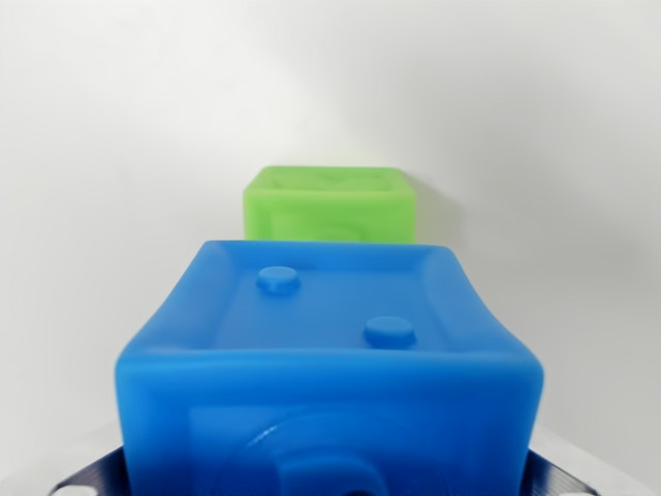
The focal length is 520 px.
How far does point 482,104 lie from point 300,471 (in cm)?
16.8

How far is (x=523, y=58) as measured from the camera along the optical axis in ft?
0.650

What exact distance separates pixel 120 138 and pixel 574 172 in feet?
0.591

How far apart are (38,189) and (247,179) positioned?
3.31 inches

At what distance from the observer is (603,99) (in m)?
0.202

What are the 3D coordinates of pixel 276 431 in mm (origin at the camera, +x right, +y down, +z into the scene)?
(-8, 25, 71)

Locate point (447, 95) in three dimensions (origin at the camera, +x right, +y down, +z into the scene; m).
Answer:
(0.042, -0.059, 0.202)

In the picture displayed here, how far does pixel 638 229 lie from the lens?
216 mm

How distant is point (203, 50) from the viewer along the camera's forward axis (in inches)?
7.79

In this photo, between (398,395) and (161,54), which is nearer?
(398,395)

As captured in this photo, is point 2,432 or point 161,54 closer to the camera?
point 161,54

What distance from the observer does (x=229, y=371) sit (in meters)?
0.068

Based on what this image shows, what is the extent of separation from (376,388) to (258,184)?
4.44 inches

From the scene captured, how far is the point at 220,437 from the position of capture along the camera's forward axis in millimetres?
71

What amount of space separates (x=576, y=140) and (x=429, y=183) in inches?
2.33

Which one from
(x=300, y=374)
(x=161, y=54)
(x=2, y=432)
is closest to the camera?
(x=300, y=374)

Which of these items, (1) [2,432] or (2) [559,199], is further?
(1) [2,432]

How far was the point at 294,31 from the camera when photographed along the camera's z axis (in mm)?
196

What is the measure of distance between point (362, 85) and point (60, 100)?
11.6cm

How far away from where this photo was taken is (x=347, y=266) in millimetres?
103

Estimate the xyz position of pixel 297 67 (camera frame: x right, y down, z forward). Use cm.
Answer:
(-1.5, -6.9, 19.9)

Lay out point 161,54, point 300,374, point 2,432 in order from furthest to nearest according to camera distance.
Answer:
point 2,432 > point 161,54 > point 300,374

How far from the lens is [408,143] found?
0.207 m
